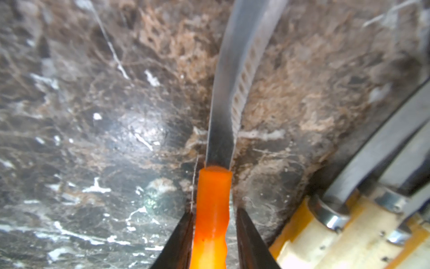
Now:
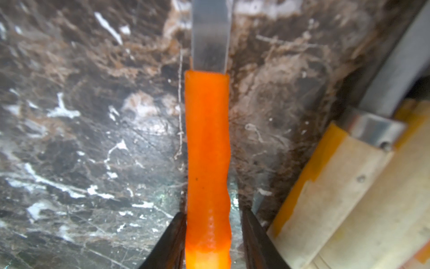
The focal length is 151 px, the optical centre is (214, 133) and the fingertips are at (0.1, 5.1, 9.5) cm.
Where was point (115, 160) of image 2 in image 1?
[135, 219]
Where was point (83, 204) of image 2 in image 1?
[101, 249]
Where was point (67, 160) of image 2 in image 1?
[93, 219]
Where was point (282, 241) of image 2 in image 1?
out of view
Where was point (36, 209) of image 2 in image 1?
[56, 253]
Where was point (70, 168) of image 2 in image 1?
[95, 225]
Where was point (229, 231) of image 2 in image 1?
out of view
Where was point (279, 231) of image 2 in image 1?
out of view
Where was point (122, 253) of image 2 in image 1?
out of view
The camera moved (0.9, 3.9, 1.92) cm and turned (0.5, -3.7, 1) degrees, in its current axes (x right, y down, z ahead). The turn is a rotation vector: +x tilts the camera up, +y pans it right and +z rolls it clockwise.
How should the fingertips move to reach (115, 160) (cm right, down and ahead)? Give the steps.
In image 1: (135, 219)
Lens distortion: small, but non-square pixels can throw off triangulation
Depth by eye ≈ 7.9 cm
Right of the camera = (x - centre x) * depth / focal length = (115 - 214) * 7.9 / 151 = -5.2 cm
Down from the camera = (y - centre y) * depth / focal length = (160 - 133) * 7.9 / 151 = 1.4 cm
Offset = (right, down, depth) - fingertips = (-5.2, 1.4, 7.9) - (0.1, 5.1, 9.5) = (-5.3, -3.7, -1.6) cm
Between the fingers? no
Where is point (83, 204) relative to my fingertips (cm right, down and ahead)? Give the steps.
In image 1: (101, 249)
Lens distortion: small, but non-square pixels can throw off triangulation
Depth by eye ≈ 9.5 cm
Right of the camera ≈ -8.3 cm
Down from the camera ≈ 4.2 cm
Offset = (right, down, depth) - fingertips = (-8.3, 4.2, 9.5) - (0.1, 5.1, 9.5) = (-8.4, -0.9, 0.0) cm
Between the fingers? no
